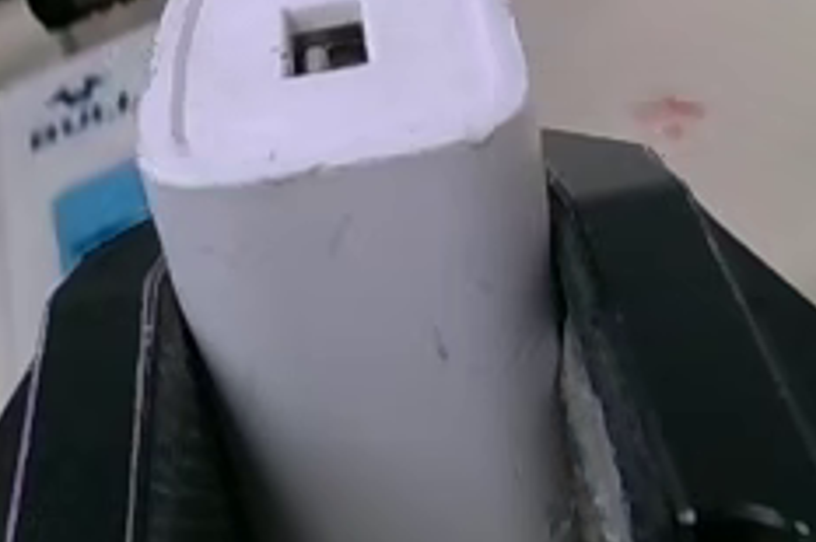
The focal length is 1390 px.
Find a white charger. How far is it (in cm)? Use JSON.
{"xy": [369, 298], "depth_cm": 7.3}
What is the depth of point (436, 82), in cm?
7.6
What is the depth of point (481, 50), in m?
0.078
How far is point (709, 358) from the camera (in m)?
0.066
